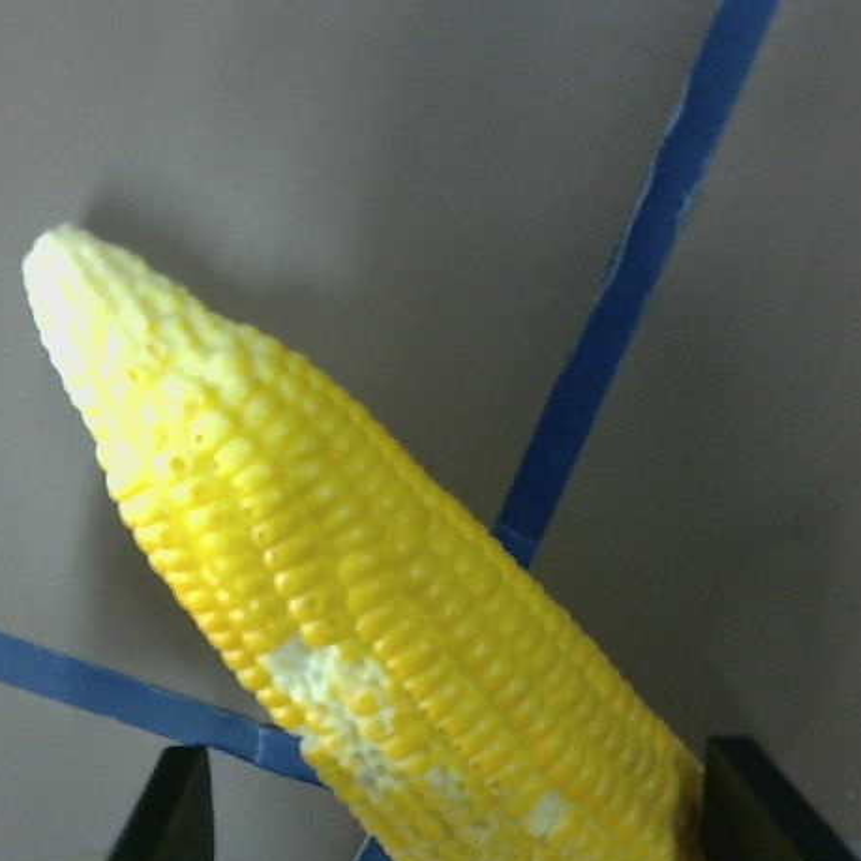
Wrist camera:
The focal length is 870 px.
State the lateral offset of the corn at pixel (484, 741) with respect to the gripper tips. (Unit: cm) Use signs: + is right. 0.3
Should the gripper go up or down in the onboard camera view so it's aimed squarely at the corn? up
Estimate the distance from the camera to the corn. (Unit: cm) 13.0
